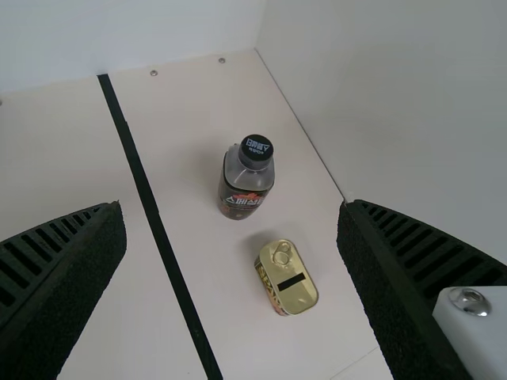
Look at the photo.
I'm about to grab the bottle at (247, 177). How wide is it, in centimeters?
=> The bottle at (247, 177) is roughly 7 cm across.
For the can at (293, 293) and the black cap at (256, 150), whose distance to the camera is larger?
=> Of the can at (293, 293) and the black cap at (256, 150), the one sitting further away is the can.
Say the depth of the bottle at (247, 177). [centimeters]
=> Seen from the camera, the bottle at (247, 177) lies at a depth of 38 cm.
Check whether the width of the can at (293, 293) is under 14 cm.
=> yes
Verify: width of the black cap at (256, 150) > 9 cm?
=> no
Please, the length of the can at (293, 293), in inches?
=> Judging from the image, the can at (293, 293) is about 4 in long.
